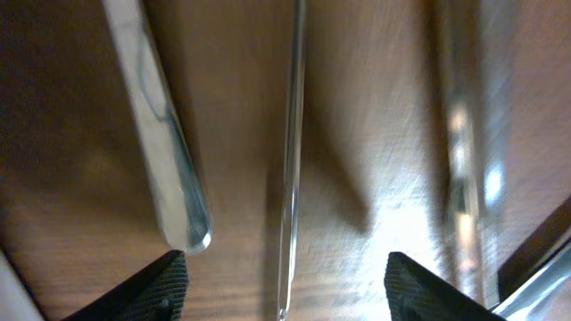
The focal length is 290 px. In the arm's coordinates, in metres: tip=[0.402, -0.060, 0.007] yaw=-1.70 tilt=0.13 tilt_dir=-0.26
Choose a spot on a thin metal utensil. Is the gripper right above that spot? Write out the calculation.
Thin metal utensil: at (288, 232)
Where the gripper would land: (281, 236)
Gap right in the image ≈ 0.003 m
Gap up in the image ≈ 0.002 m
Image right, in the arm's axes = (cos(yaw), sin(yaw)) = (cos(-1.70), sin(-1.70)) = (-0.129, -0.992)
Image up, in the arm's axes = (-sin(yaw), cos(yaw)) = (0.992, -0.129)
Move = gap right × image right + gap up × image up = 0.003 × (-0.129, -0.992) + 0.002 × (0.992, -0.129) = (0.002, -0.003) m
Target = tip + move = (0.402, -0.060) + (0.002, -0.003) = (0.404, -0.063) m
Length of the move = √(0.002² + (-0.003)²) = 0.004 m
Lined up (within 0.02 m)? 0.004 < 0.02, so yes
